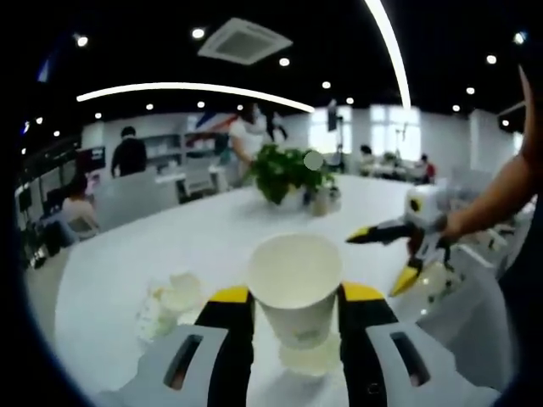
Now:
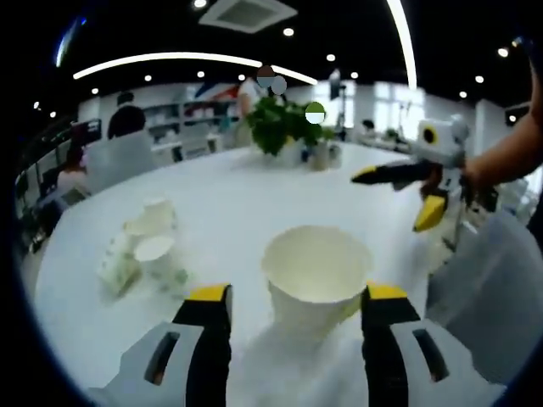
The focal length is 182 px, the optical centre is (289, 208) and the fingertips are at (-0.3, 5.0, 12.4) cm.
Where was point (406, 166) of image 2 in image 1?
[395, 227]
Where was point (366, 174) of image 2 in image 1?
[359, 236]
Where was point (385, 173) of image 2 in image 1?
[376, 234]
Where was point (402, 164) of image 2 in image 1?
[392, 225]
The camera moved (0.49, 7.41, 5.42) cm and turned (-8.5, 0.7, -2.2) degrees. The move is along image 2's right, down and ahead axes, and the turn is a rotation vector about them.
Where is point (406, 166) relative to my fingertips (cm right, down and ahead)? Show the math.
Match in image 1: (395, 227)
Lens distortion: too large to triangulate
Depth ≈ 24.8 cm
Right of the camera ≈ 19.4 cm
Down from the camera ≈ -6.9 cm
Offset = (right, down, depth) − fingertips = (19.4, -6.9, 24.8) − (-0.3, 5.0, 12.4) = (19.7, -11.9, 12.4) cm
If I closed now, would that point be between the fingertips? no
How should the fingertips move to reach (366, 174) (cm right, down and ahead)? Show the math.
Match in image 1: (359, 236)
Lens distortion: too large to triangulate
Depth ≈ 27.4 cm
Right of the camera ≈ 12.7 cm
Down from the camera ≈ -5.6 cm
Offset = (right, down, depth) − fingertips = (12.7, -5.6, 27.4) − (-0.3, 5.0, 12.4) = (13.0, -10.6, 15.0) cm
If I closed now, would that point be between the fingertips? no
